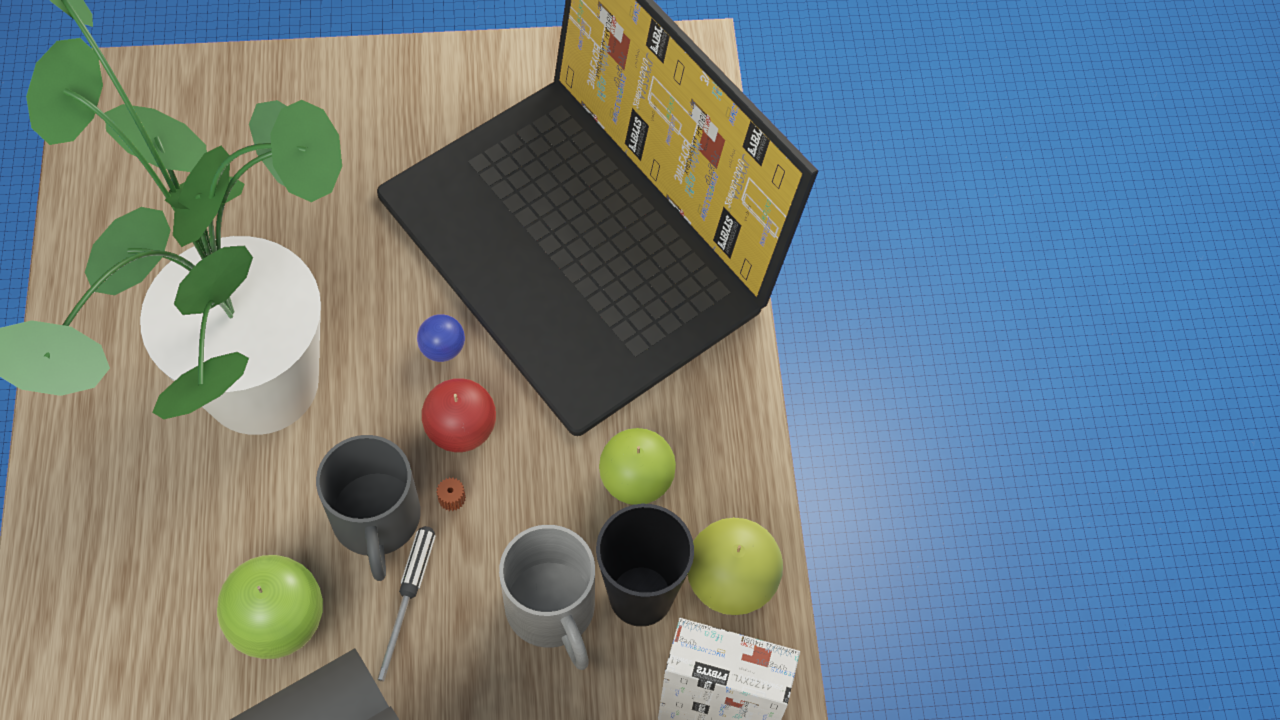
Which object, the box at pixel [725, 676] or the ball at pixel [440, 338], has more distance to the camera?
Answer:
ball
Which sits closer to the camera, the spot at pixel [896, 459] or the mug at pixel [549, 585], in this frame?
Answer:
mug at pixel [549, 585]
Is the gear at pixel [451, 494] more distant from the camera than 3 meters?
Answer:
no
